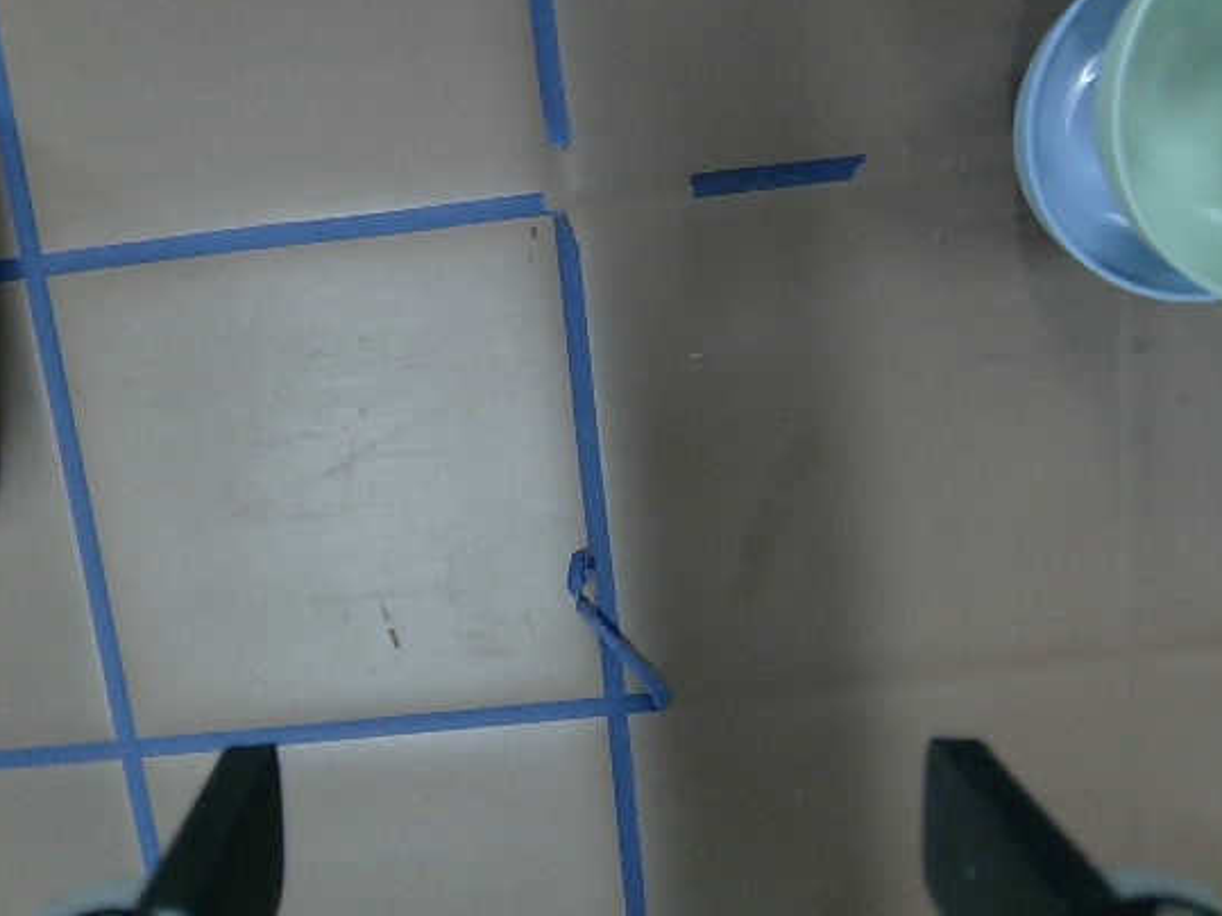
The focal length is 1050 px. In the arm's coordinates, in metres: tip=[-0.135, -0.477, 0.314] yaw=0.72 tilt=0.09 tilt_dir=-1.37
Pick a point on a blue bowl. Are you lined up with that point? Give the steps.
Blue bowl: at (1057, 157)
Spot straight below the gripper: (587, 373)
Gap right in the image ≈ 0.183 m
Gap up in the image ≈ 0.093 m
Image right, in the arm's axes = (cos(yaw), sin(yaw)) = (cos(0.72), sin(0.72)) = (0.752, 0.659)
Image up, in the arm's axes = (-sin(yaw), cos(yaw)) = (-0.659, 0.752)
Move = gap right * image right + gap up * image up = 0.183 * (0.752, 0.659) + 0.093 * (-0.659, 0.752) = (0.076, 0.191) m
Goal = tip + move = (-0.135, -0.477) + (0.076, 0.191) = (-0.059, -0.286) m
Distance to move = sqrt(0.076^2 + 0.191^2) = 0.206 m
Lined up (within 0.02 m)? 0.206 >= 0.02, so no
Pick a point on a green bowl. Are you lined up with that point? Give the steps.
Green bowl: at (1173, 75)
Spot straight below the gripper: (587, 373)
Gap right in the image ≈ 0.225 m
Gap up in the image ≈ 0.125 m
Image right, in the arm's axes = (cos(yaw), sin(yaw)) = (cos(0.72), sin(0.72)) = (0.752, 0.659)
Image up, in the arm's axes = (-sin(yaw), cos(yaw)) = (-0.659, 0.752)
Move = gap right * image right + gap up * image up = 0.225 * (0.752, 0.659) + 0.125 * (-0.659, 0.752) = (0.087, 0.242) m
Goal = tip + move = (-0.135, -0.477) + (0.087, 0.242) = (-0.048, -0.235) m
Distance to move = sqrt(0.087^2 + 0.242^2) = 0.257 m
Lined up (within 0.02 m)? 0.257 >= 0.02, so no
